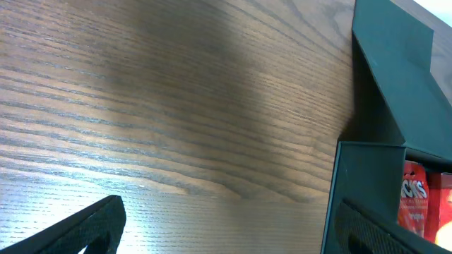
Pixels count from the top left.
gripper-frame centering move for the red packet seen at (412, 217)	right by 0.233 meters / down by 0.157 meters
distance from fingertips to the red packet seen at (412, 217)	0.312 meters
